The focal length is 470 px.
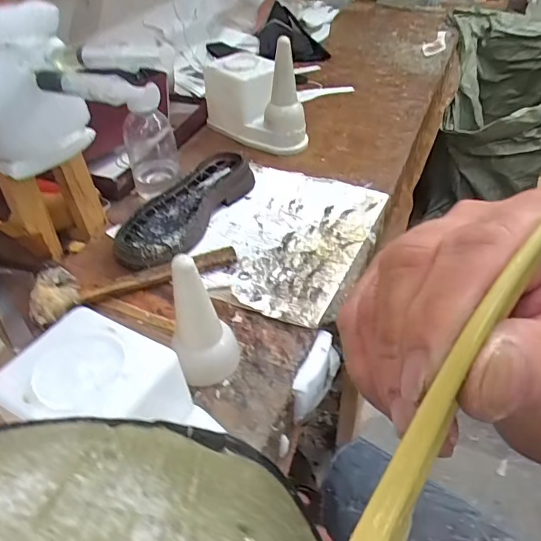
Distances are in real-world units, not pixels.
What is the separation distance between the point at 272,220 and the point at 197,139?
296 mm

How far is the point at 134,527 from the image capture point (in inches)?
4.24

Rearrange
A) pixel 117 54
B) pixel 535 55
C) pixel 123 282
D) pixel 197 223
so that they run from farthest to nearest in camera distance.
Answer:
1. pixel 535 55
2. pixel 197 223
3. pixel 123 282
4. pixel 117 54

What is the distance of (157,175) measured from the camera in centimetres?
70.6

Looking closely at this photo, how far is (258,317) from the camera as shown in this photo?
0.528 m

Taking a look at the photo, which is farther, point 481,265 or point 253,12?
point 253,12

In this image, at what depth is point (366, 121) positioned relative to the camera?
864 mm

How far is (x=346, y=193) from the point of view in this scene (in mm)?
698

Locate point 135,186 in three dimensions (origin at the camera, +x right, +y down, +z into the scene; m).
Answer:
(-0.202, -0.126, 0.702)

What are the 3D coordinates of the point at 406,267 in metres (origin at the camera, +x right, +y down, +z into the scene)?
(0.037, -0.001, 0.126)

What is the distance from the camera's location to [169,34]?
3.808ft

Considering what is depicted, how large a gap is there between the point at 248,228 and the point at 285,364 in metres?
0.234

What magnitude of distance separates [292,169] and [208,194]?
0.162 metres

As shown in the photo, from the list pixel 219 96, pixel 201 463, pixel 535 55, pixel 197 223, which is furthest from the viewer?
pixel 535 55

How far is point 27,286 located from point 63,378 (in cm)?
29.8

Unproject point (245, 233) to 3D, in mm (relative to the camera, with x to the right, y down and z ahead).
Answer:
(-34, -51, 643)

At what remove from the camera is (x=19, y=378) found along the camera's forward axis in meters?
0.340

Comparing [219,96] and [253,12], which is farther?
[253,12]

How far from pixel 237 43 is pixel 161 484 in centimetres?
137.3

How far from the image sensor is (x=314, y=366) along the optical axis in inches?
19.26

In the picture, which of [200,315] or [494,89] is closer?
[200,315]

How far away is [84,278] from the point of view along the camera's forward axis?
594 millimetres

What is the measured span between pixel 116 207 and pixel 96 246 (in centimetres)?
10.7
